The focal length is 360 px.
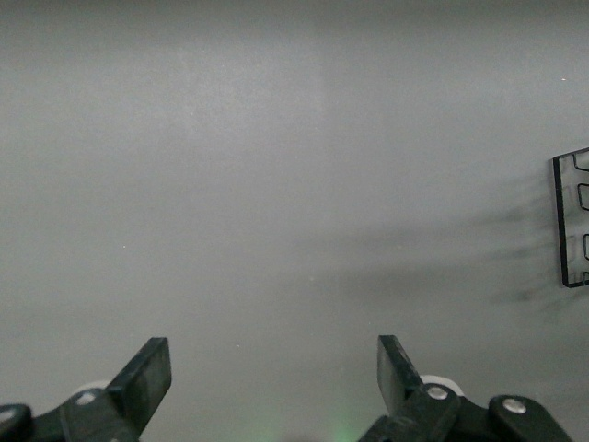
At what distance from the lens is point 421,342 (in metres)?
0.636

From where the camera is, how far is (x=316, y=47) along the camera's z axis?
1.770 ft

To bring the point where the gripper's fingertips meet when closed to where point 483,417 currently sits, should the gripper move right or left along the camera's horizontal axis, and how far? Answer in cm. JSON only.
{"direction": "right", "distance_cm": 6.4}

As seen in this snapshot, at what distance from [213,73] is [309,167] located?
0.679 ft

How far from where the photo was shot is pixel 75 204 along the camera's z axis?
1.949 feet

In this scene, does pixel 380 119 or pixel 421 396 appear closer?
pixel 421 396

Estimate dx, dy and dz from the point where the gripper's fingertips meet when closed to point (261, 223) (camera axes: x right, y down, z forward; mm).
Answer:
(-49, -65, 432)

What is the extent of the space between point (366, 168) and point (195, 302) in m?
0.372

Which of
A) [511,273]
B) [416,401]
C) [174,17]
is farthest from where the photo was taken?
[511,273]

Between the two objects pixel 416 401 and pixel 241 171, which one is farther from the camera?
pixel 241 171

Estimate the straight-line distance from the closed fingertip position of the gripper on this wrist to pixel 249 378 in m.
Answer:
0.545

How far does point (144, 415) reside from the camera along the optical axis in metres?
0.128

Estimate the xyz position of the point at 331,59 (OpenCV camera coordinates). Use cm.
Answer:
(5.3, -25.3, 54.3)

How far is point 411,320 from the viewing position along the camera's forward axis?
628 mm

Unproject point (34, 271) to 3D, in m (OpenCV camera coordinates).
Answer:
(-0.460, 0.081, 0.619)

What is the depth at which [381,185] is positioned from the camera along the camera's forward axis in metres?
0.581

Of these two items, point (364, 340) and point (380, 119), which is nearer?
point (380, 119)

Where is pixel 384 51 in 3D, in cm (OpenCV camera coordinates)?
(13.2, -26.4, 53.9)

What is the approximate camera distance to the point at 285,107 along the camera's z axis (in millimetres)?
558

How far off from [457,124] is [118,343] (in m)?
0.696

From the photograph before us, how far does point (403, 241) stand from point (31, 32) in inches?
26.33

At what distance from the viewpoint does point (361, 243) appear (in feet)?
1.973

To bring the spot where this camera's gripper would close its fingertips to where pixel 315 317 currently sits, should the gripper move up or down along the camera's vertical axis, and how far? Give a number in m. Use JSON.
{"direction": "down", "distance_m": 0.101}

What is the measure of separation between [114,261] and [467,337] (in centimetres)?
63.5

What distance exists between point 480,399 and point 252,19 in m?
0.763

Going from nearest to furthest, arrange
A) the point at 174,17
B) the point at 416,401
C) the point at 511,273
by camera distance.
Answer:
the point at 416,401
the point at 174,17
the point at 511,273

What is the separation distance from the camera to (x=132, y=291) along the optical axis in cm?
62.4
